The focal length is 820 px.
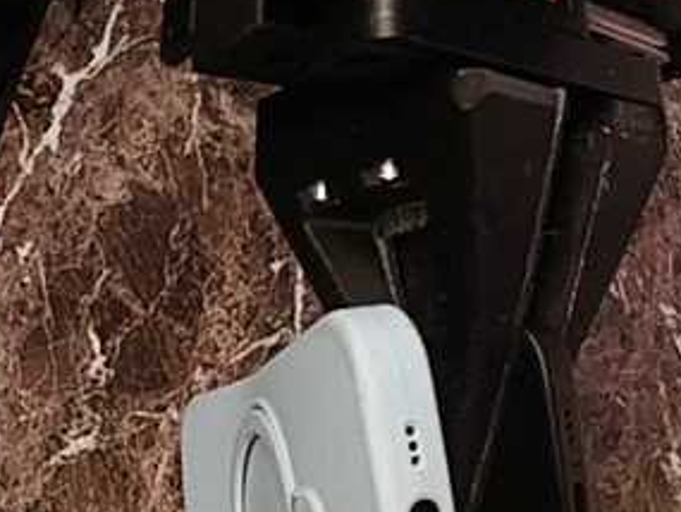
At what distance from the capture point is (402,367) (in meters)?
0.12

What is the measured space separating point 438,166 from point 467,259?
0.01m

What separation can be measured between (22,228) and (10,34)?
12.8 centimetres

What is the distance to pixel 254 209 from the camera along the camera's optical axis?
0.48 m

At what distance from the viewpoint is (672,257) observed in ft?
1.93

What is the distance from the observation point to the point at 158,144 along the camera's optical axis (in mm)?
473

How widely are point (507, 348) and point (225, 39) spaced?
0.226 ft

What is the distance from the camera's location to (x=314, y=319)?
1.516 feet

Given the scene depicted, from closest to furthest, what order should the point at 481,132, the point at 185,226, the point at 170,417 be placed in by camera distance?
the point at 481,132, the point at 170,417, the point at 185,226

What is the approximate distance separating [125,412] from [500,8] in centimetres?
33.2

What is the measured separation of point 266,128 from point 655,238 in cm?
49.4

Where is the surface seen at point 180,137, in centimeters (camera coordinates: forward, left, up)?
(48.1, 9.6, 7.0)

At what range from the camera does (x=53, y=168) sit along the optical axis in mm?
442

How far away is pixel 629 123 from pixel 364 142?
47 mm

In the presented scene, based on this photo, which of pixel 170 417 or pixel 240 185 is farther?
pixel 240 185

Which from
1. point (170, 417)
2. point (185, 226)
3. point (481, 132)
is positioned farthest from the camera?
point (185, 226)

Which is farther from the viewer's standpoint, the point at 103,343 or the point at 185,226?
the point at 185,226

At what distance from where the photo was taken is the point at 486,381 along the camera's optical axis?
13.3 centimetres

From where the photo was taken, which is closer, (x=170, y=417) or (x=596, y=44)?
(x=596, y=44)

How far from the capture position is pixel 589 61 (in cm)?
13.2

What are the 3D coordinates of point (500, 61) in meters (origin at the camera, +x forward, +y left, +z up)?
(0.120, -0.024, 0.029)

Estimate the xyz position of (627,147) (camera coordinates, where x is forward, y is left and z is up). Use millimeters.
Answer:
(137, -50, 19)

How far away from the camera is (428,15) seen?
0.11 meters
